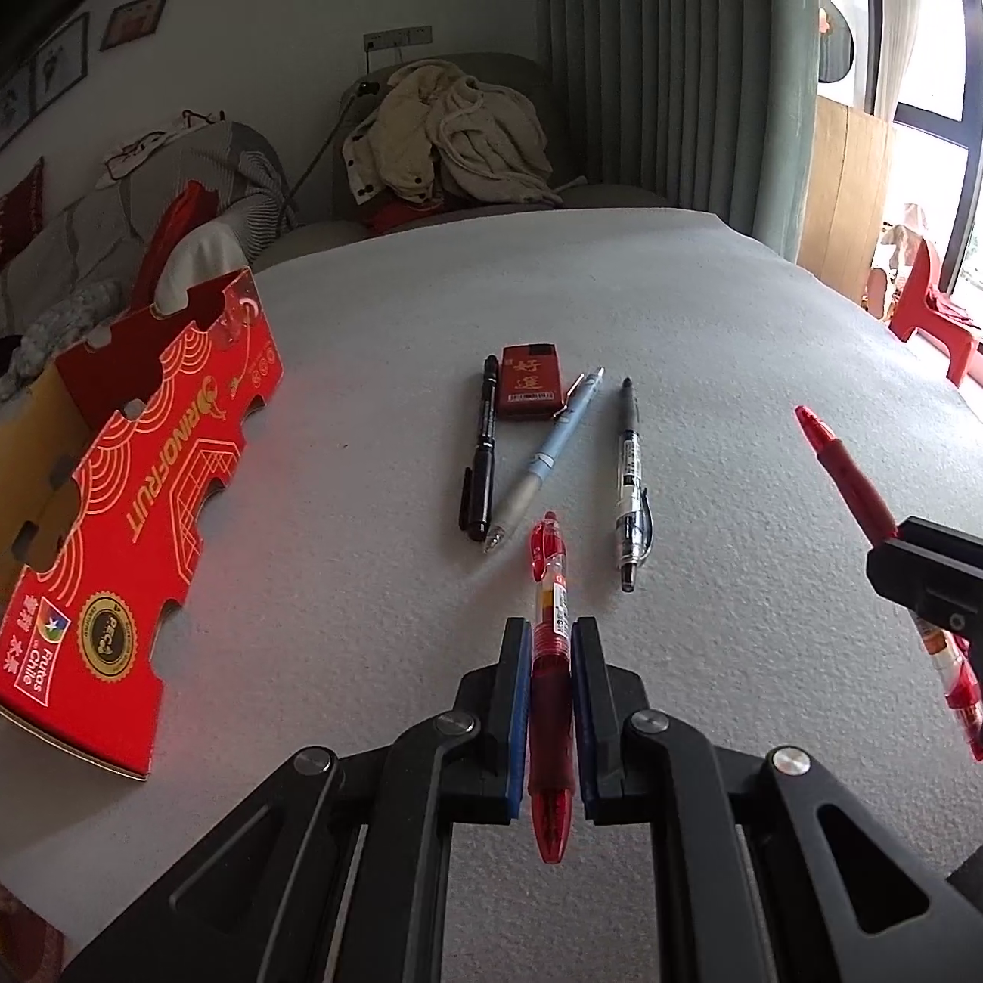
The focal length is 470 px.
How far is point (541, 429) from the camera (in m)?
0.238
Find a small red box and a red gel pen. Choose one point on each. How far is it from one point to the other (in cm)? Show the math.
Small red box: at (529, 379), depth ≈ 24.9 cm
Red gel pen: at (553, 590), depth ≈ 13.3 cm
Difference across the image ≈ 9.8 cm
Depth difference = 24.9 - 13.3 = 11.6 cm
Straight-line distance = sqrt(difference across the image^2 + depth difference^2) = sqrt(9.8^2 + 11.6^2) = 15.2 cm
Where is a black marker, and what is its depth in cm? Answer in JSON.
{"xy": [482, 445], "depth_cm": 21.7}
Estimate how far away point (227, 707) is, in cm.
13.9
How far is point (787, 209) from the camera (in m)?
0.653
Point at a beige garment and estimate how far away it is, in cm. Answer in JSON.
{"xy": [446, 136], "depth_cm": 86.7}
